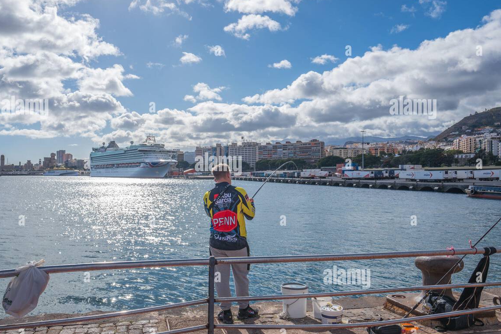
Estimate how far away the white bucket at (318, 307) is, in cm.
471.9
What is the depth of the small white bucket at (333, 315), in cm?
430.9
